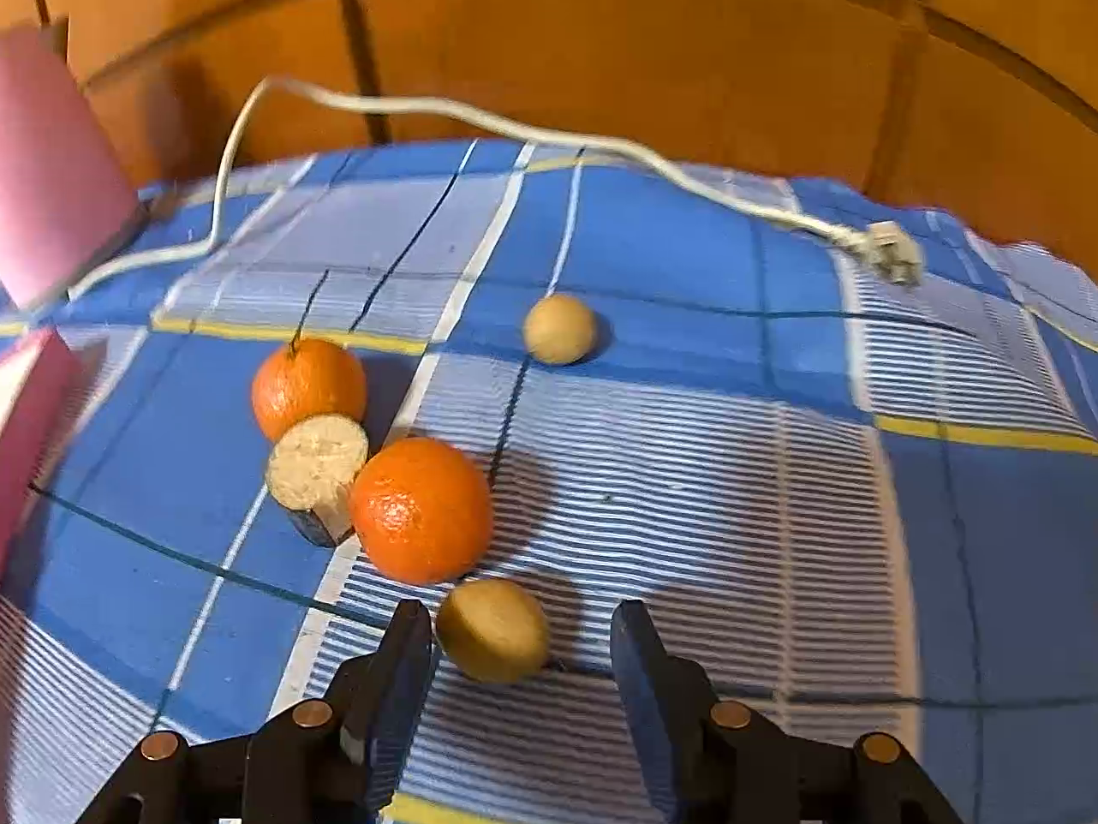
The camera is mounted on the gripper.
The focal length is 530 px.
**Which horizontal direction in the frame leads the blue checked cloth at (927, 515) to the small tan ball at (557, 329)?**
left

**Do you think the small tan ball at (557, 329) is too wide for the gripper fingers if they open to 5 cm? (yes/no)**
no

**The small tan ball at (557, 329) is the goal: which vertical direction on screen gets the blue checked cloth at (927, 515) there?**
up

